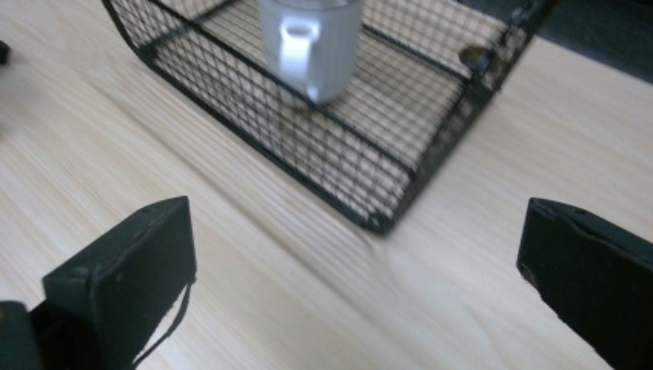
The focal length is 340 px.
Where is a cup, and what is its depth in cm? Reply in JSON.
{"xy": [311, 47], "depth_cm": 24.0}
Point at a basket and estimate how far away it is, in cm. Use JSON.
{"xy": [431, 145], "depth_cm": 17.0}
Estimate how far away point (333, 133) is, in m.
0.31
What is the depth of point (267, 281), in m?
0.24
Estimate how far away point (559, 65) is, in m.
0.37
